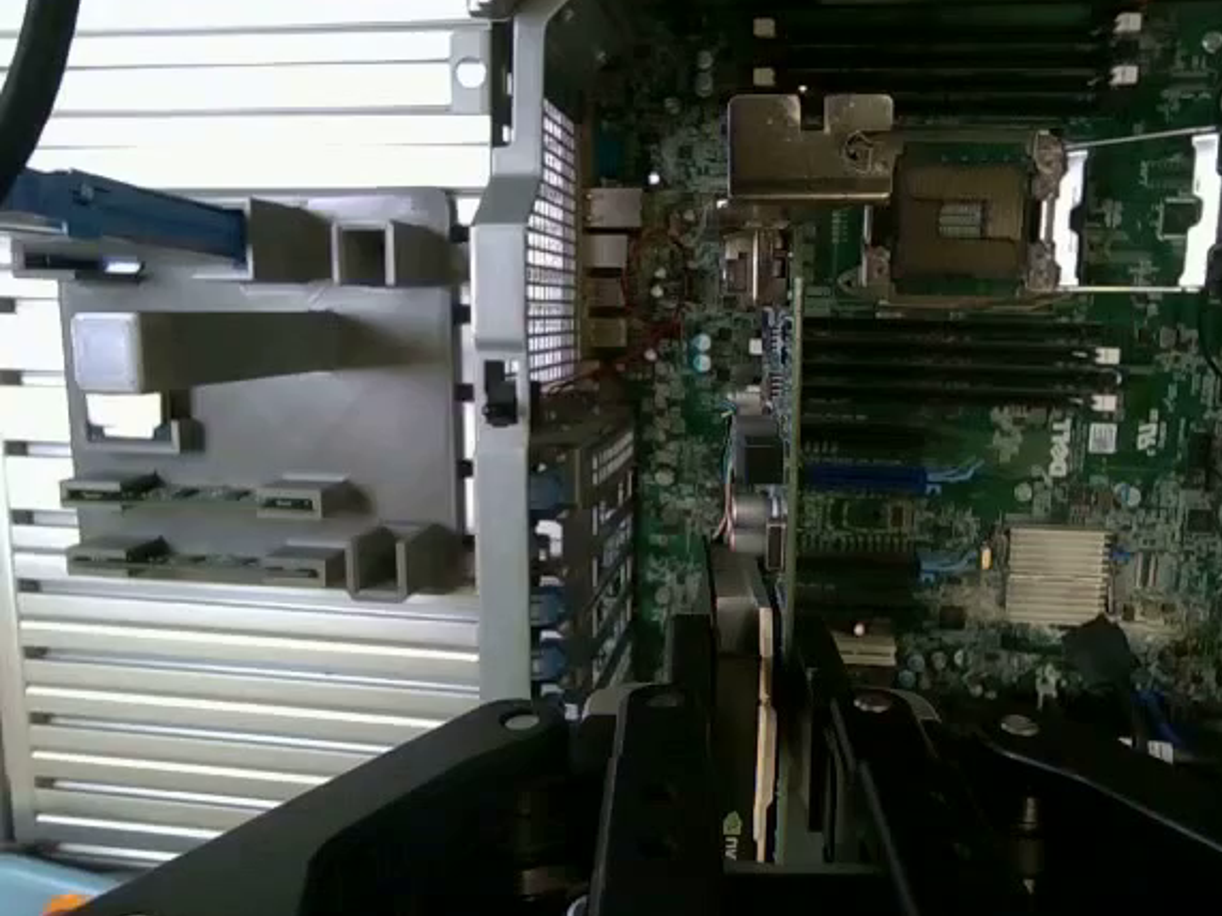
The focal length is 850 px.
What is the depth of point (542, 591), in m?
0.29
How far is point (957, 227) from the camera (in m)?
0.37
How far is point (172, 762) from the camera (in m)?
0.48
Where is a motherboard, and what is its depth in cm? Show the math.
Pixel: (976, 345)
Edges: (935, 693), (958, 25)
Size in the image = sqrt((958 - 935)**2 + (693 - 25)**2) = 668 px
Real size ~ 30.0 cm
Distance = focal length * real size / size in the image = 850 * 30.0 / 668 = 38.2 cm
